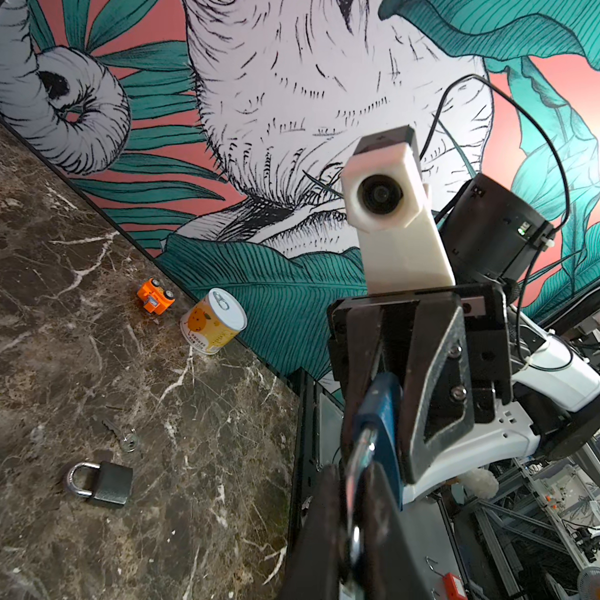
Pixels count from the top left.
Q: Which side of the grey padlock do I put my fingers on to slide it farther from the gripper, left or right, in the camera view?
A: right
Q: When the grey padlock is dragged toward the photo's centre, which side of it leads, right or left?
A: right
